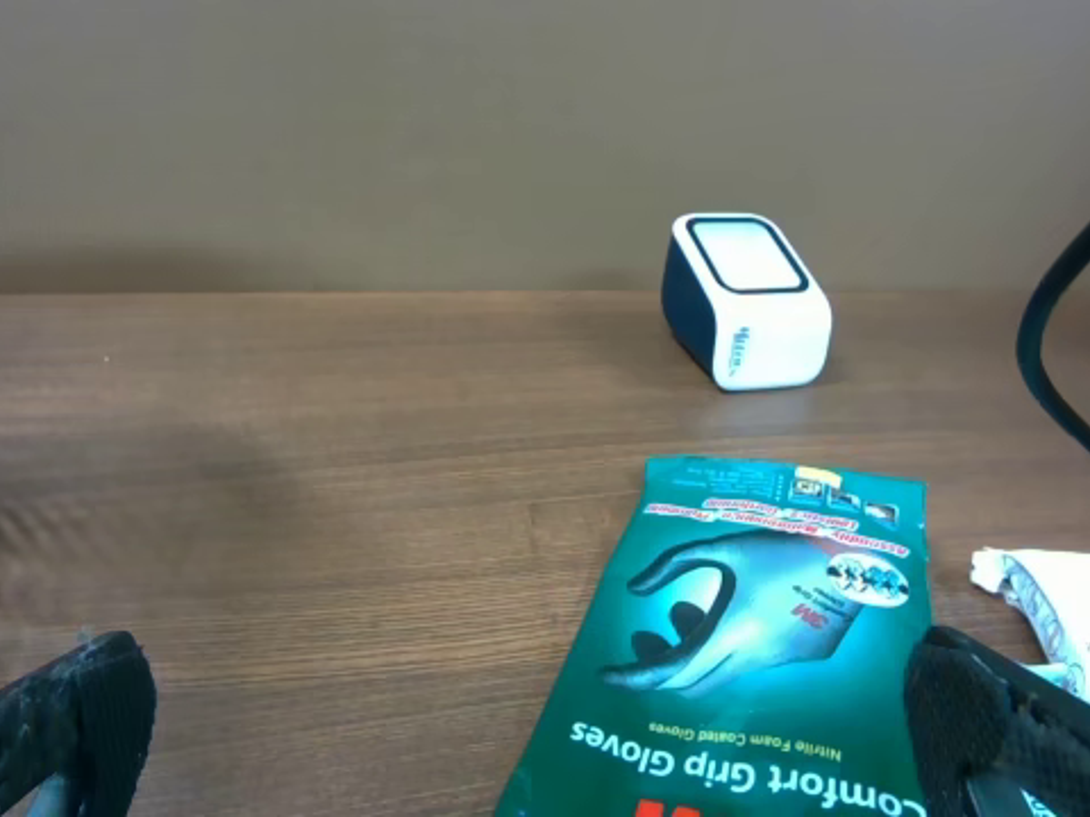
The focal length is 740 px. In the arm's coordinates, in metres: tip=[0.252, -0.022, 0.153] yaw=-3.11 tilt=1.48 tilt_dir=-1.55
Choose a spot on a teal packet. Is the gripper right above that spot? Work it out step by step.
Teal packet: pixel (725, 711)
Going straight down, the gripper lands: below the image
Offset right in the image ≈ 0.080 m
Offset up in the image ≈ 0.105 m
Image right, in the arm's axes = (cos(yaw), sin(yaw)) = (cos(-3.11), sin(-3.11)) = (-1.000, -0.032)
Image up, in the arm's axes = (-sin(yaw), cos(yaw)) = (0.032, -1.000)
Move = offset right × image right + offset up × image up = 0.080 × (-1.000, -0.032) + 0.105 × (0.032, -1.000) = (-0.077, -0.108) m
Target = tip + move = (0.252, -0.022) + (-0.077, -0.108) = (0.175, -0.130) m
Length of the move = √((-0.077)² + (-0.108)²) = 0.133 m
Lined up (within 0.02 m)? 0.133 ≥ 0.02, so no
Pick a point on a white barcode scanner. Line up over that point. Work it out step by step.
White barcode scanner: pixel (745, 305)
Going straight down, the gripper lands: below the image
Offset right in the image ≈ 0.147 m
Offset up in the image ≈ 0.387 m
Image right, in the arm's axes = (cos(yaw), sin(yaw)) = (cos(-3.11), sin(-3.11)) = (-1.000, -0.032)
Image up, in the arm's axes = (-sin(yaw), cos(yaw)) = (0.032, -1.000)
Move = offset right × image right + offset up × image up = 0.147 × (-1.000, -0.032) + 0.387 × (0.032, -1.000) = (-0.135, -0.392) m
Target = tip + move = (0.252, -0.022) + (-0.135, -0.392) = (0.117, -0.414) m
Length of the move = √((-0.135)² + (-0.392)²) = 0.415 m
Lined up before moving (within 0.02 m)? 0.415 ≥ 0.02, so no
